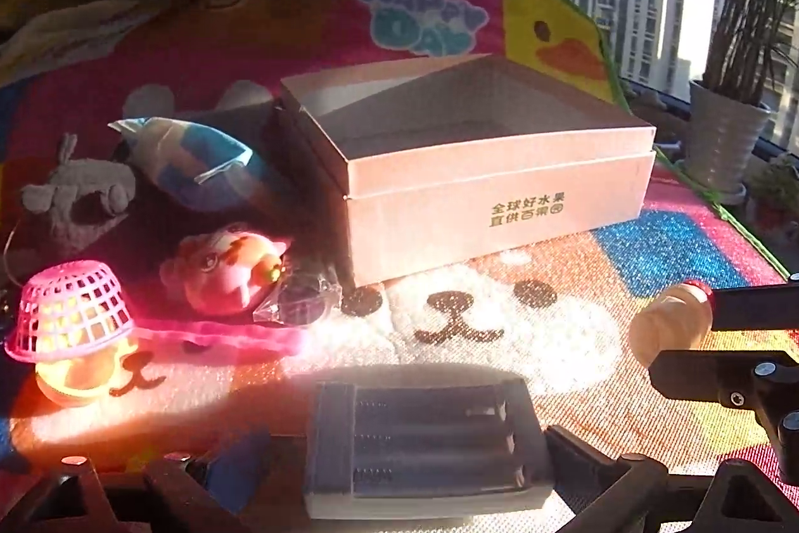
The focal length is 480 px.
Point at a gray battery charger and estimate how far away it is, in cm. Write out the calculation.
Location: (425, 446)
Opposite edges: (307, 452), (546, 447)
Span in the image = sqrt((546 - 307)^2 + (452 - 447)^2) = 239 px
Real span: about 6.9 cm
Distance = focal length * real span / span in the image = 480 * 6.9 / 239 = 13.9 cm
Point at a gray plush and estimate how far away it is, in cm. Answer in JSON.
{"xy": [76, 199], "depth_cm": 20.6}
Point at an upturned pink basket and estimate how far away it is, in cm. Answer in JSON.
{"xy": [70, 310], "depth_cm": 17.4}
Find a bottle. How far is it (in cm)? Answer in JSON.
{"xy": [672, 319], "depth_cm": 15.0}
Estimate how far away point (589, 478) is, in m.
0.107
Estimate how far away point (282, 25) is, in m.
0.353
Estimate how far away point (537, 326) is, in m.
0.211
